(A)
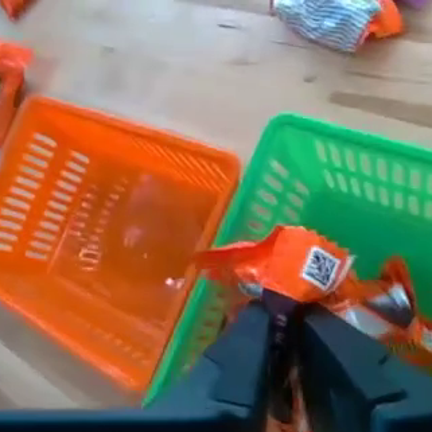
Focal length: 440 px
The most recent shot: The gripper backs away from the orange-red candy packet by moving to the right.
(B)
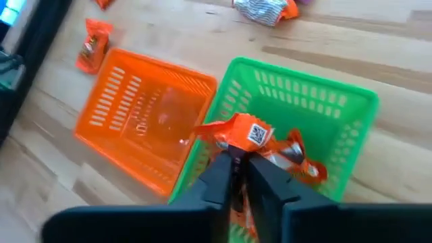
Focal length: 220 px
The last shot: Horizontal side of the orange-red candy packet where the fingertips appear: right
